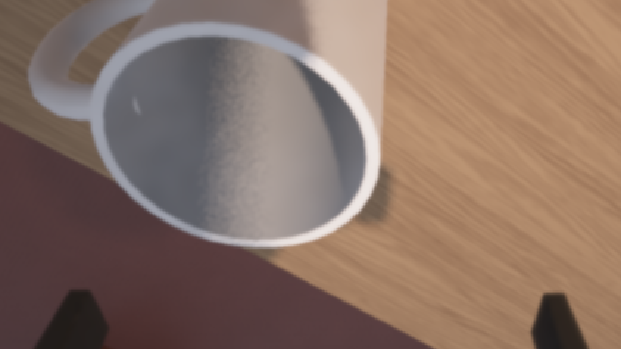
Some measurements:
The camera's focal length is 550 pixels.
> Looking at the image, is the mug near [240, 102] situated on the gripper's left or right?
left
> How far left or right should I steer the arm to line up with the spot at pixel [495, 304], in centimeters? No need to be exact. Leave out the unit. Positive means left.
-9
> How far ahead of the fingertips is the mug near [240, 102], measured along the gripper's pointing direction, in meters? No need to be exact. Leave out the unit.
0.10
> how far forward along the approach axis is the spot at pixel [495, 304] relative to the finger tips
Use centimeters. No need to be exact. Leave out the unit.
15
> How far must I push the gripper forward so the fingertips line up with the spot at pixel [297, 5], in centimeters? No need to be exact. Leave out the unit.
5
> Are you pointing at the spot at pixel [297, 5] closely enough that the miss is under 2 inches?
yes
